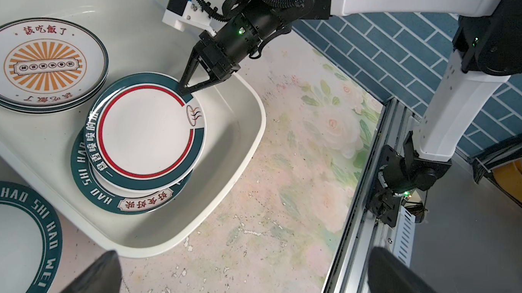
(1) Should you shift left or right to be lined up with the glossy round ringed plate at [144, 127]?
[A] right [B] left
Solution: [B]
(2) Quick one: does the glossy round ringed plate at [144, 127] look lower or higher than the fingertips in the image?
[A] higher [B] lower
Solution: [A]
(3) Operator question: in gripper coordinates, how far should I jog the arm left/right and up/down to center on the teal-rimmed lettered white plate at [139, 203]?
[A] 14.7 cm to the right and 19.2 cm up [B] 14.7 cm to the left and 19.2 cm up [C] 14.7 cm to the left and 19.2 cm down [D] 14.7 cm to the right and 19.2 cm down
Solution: [C]
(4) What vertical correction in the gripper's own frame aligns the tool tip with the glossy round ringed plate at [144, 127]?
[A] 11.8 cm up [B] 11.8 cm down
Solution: [B]
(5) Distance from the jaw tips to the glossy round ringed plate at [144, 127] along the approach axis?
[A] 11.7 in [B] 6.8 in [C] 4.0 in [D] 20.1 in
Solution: [A]
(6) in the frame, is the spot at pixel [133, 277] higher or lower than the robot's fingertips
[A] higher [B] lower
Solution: [B]
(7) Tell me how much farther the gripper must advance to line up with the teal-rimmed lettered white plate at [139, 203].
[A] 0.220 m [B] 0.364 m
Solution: [A]
